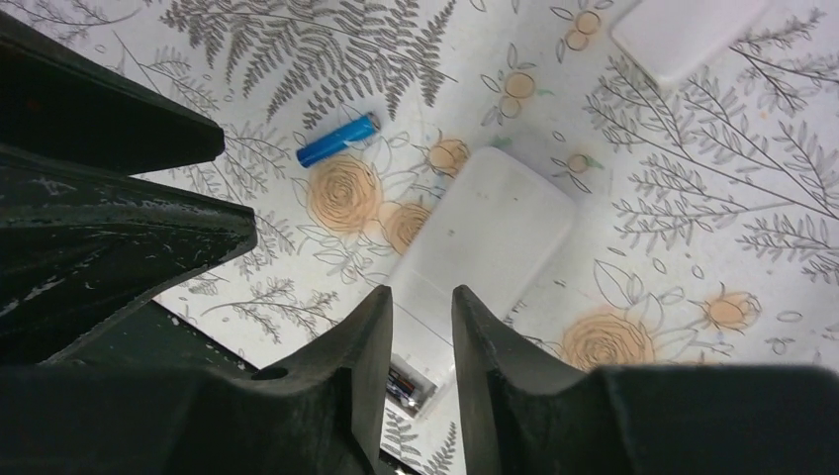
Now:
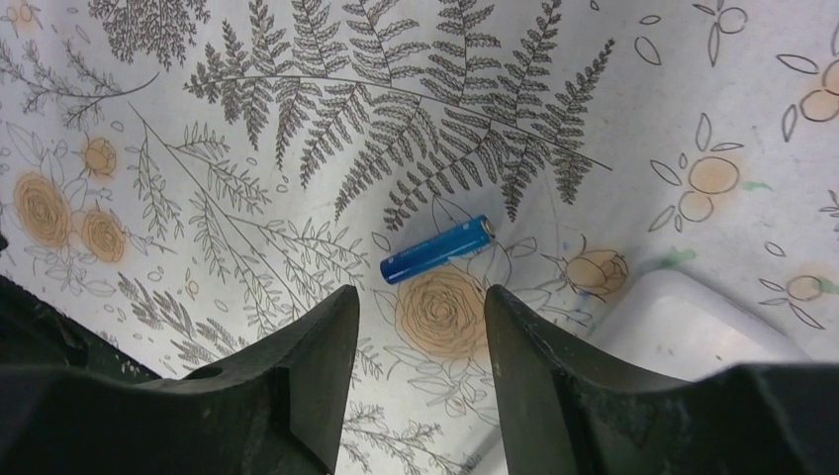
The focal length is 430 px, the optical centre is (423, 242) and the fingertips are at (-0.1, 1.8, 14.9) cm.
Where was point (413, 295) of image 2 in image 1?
[321, 180]
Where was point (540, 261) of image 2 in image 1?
[411, 150]
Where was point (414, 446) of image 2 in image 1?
[315, 314]
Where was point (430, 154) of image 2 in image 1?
[338, 71]
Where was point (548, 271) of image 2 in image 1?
[416, 157]
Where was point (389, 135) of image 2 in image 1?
[310, 57]
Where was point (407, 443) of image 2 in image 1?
[310, 312]
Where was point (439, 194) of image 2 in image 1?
[343, 101]
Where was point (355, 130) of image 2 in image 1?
[286, 53]
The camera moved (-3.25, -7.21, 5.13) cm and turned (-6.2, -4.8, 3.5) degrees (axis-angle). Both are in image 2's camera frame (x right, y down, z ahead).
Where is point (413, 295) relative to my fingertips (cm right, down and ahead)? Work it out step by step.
In image 1: (321, 180)
Lens distortion: small
With the camera's turn undone = (321, 180) rotated by (6.2, 4.8, -3.5) degrees = (352, 138)
Disparity in y = 138 - 295 = -157 px
Pixels from centre = 138 - 242 = -104 px
Depth = (focal length * move down - pixels from centre * move ahead) / disparity = (430 * (-7.21) - (-104) * 5.13) / (-157) = (-3100.3 - (-533.52)) / (-157) = -2566.78 / (-157) = 16.3 cm
Right of the camera = (x - centre x) * depth / focal length = (413 - 423) * 16.3 / 430 = -0.4 cm
Down from the camera = (y - centre y) * depth / focal length = (295 - 242) * 16.3 / 430 = 2.0 cm
Offset = (right, down, depth) - fingertips = (-0.4, 2.0, 16.3) - (-0.1, 1.8, 14.9) = (-0.3, 0.2, 1.4) cm
Is that point where the fingertips would close? maybe
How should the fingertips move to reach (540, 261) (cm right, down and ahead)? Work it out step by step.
In image 1: (411, 150)
Lens distortion: small
With the camera's turn undone = (411, 150) rotated by (6.2, 4.8, -3.5) degrees = (440, 100)
Disparity in y = 100 - 261 = -161 px
Pixels from centre = 100 - 242 = -142 px
Depth = (focal length * move down - pixels from centre * move ahead) / disparity = (430 * (-7.21) - (-142) * 5.13) / (-161) = (-3100.3 - (-728.46)) / (-161) = -2371.84 / (-161) = 14.7 cm
Right of the camera = (x - centre x) * depth / focal length = (540 - 423) * 14.7 / 430 = 4.0 cm
Down from the camera = (y - centre y) * depth / focal length = (261 - 242) * 14.7 / 430 = 0.6 cm
Offset = (right, down, depth) - fingertips = (4.0, 0.6, 14.7) - (-0.1, 1.8, 14.9) = (4.1, -1.2, -0.2) cm
Is that point where the fingertips would close? maybe
